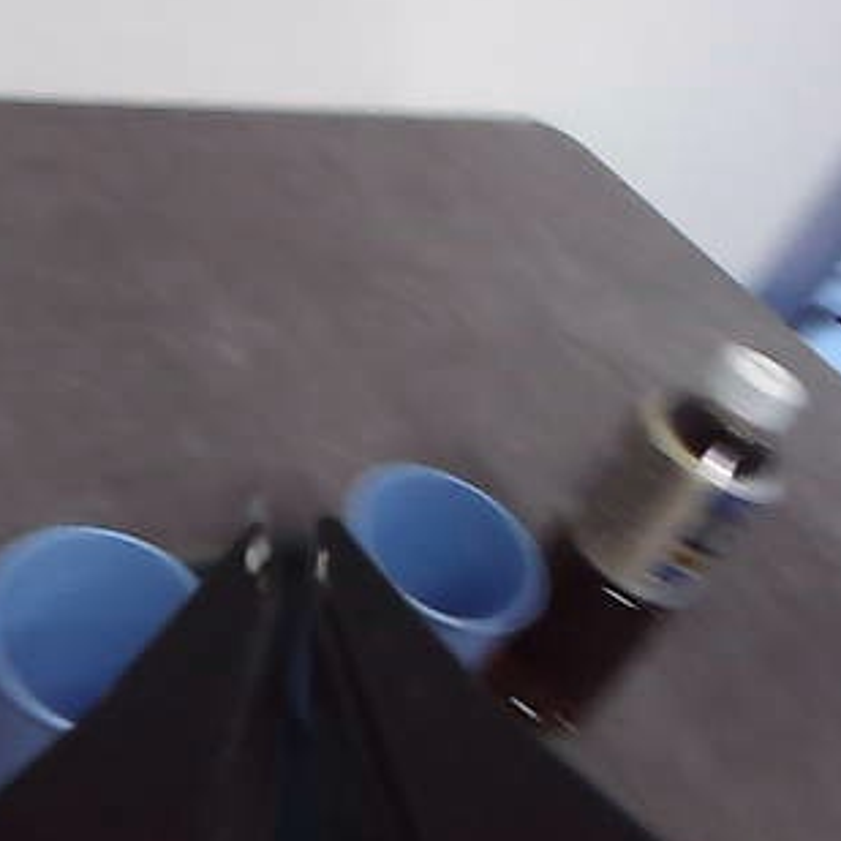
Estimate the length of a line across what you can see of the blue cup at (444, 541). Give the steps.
Real size ≈ 8.9 cm
Opposite edges: (377, 465), (522, 628)
Apparent size = √((522 - 377)² + (628 - 465)²) = 218 px
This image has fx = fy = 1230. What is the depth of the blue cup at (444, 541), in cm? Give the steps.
Depth = focal length · real size / apparent size = 1230 · 8.9 / 218 = 50.2 cm
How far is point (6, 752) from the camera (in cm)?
39.1
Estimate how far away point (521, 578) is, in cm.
51.6
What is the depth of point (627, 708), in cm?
63.3
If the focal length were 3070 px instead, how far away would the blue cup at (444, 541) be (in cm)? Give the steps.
Depth = focal length · real size / apparent size = 3070 · 8.9 / 218 = 125.3 cm
